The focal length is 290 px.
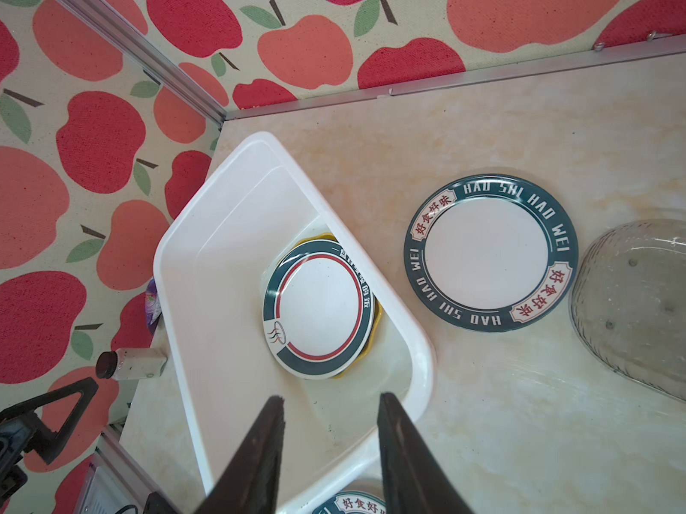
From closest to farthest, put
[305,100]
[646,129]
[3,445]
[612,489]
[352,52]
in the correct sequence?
1. [3,445]
2. [612,489]
3. [646,129]
4. [352,52]
5. [305,100]

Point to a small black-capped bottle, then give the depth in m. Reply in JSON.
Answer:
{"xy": [132, 363], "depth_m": 0.512}

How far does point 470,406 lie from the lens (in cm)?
33.5

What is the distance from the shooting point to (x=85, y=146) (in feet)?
1.699

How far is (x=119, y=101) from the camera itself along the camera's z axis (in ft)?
1.816

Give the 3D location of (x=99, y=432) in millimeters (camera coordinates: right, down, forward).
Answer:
(-535, 358, 605)

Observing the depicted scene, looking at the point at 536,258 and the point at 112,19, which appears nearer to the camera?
the point at 536,258

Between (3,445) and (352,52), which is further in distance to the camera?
(352,52)

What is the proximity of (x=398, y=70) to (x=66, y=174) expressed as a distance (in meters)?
0.624

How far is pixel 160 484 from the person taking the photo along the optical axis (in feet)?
1.645

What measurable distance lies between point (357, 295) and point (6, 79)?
639 mm

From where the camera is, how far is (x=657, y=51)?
1.150 ft

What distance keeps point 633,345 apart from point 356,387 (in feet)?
0.951

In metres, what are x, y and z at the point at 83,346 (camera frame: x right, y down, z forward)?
(-0.530, 0.169, 0.557)

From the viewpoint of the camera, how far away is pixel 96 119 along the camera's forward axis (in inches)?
20.67

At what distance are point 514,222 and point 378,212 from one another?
0.578ft

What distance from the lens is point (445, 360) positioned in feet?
1.175

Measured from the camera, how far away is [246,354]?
0.399 metres
